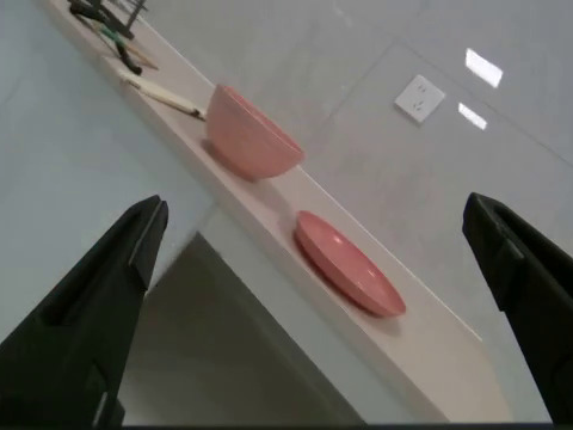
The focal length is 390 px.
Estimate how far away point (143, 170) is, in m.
0.50
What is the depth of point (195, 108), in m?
0.61
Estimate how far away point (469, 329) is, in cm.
88.2
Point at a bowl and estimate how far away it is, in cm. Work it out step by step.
Location: (250, 135)
Opposite edges: (210, 101), (282, 174)
Apparent size = sqrt((282 - 210)^2 + (174 - 101)^2) = 103 px
True size ≈ 13.2 cm
Distance = focal length * true size / apparent size = 390 * 13.2 / 103 = 50.0 cm
